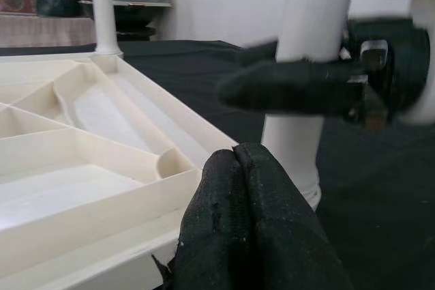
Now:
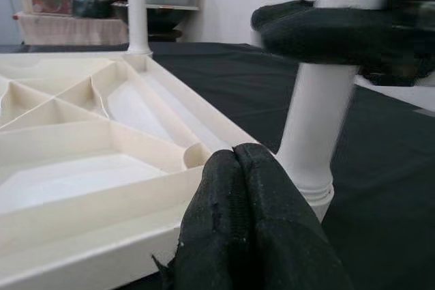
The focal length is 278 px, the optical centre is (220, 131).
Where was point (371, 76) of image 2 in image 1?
moved
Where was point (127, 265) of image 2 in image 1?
out of view
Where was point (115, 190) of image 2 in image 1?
[75, 210]
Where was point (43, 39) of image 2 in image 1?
[5, 41]
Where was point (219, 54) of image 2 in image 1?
[194, 52]
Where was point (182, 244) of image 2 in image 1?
on the gripper
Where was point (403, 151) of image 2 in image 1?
[378, 144]
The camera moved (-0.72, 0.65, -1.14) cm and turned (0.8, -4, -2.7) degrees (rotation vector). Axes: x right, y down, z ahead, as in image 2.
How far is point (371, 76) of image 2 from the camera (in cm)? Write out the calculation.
Match in image 1: it moved, so can't triangulate
Depth ≈ 15.9 cm
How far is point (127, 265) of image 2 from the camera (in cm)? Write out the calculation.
Match in image 1: out of view, so can't triangulate
Depth ≈ 14.1 cm
